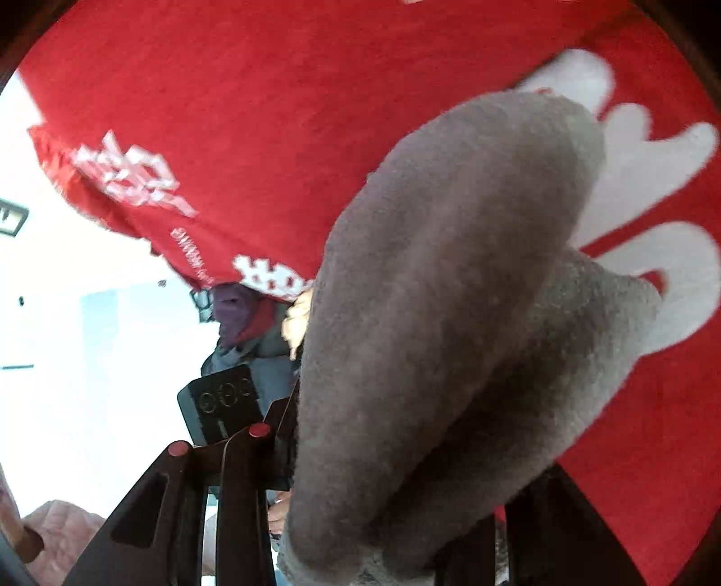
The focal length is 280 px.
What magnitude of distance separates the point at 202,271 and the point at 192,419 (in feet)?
2.572

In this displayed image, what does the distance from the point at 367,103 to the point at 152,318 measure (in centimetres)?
318.9

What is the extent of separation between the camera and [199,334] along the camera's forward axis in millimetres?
2797

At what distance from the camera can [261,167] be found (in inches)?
11.12

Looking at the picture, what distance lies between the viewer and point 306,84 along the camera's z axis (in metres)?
0.163

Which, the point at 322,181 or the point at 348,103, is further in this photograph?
the point at 322,181

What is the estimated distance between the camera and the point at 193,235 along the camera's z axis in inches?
23.26

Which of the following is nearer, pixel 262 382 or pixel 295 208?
pixel 295 208

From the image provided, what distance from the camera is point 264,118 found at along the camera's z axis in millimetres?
203

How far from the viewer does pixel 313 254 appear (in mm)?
548

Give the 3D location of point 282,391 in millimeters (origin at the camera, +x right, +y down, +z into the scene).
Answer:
(-276, 334, 1035)

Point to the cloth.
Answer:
[451, 316]

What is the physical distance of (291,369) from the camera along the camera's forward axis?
1048 mm

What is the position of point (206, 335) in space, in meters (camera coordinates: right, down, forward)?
(-1.670, 0.330, 2.838)

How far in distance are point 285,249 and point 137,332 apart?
2.845 m

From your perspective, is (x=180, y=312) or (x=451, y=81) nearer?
(x=451, y=81)

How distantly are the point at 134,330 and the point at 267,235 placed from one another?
2870mm

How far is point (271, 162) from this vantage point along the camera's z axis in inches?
10.73
